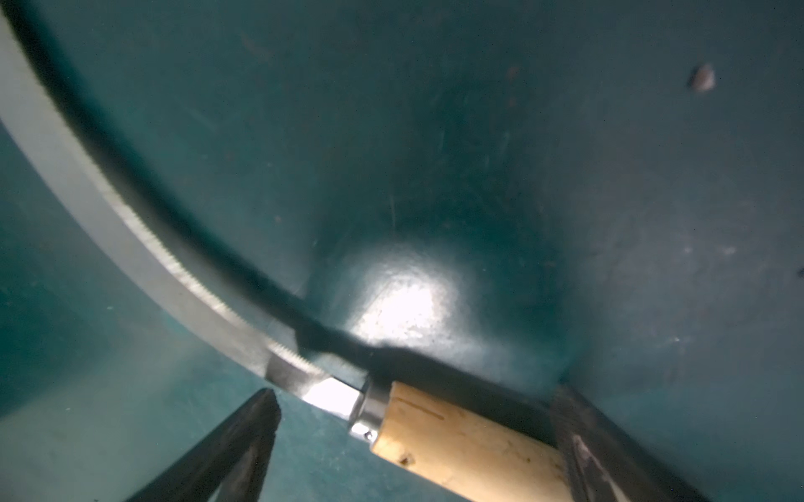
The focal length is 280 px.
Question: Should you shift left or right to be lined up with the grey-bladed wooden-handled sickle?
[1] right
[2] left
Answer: 1

